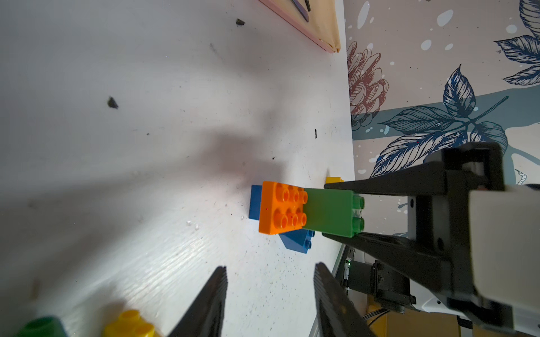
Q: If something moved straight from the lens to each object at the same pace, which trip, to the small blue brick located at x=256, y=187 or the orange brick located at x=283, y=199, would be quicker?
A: the orange brick
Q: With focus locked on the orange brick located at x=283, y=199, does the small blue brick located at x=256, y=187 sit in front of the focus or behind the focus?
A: behind the focus
